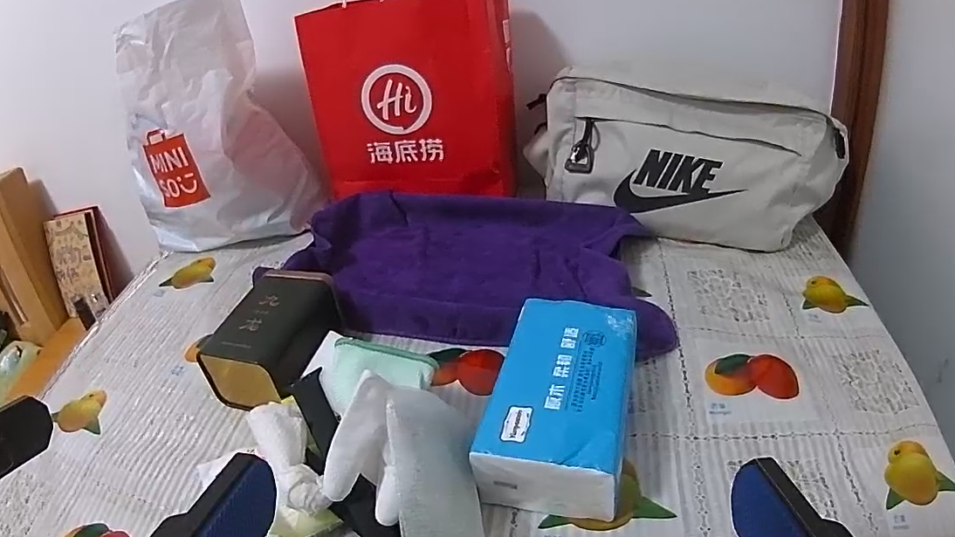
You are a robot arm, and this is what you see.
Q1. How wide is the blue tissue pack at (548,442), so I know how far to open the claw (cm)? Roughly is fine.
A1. I'd say 9 cm.

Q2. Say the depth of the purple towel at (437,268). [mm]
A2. About 566 mm from the camera.

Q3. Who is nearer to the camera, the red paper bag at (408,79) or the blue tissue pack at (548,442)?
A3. Going with the blue tissue pack.

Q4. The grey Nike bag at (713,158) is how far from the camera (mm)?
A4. Roughly 539 mm from the viewpoint.

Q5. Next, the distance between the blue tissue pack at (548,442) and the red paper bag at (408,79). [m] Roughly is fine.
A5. Approximately 0.44 m.

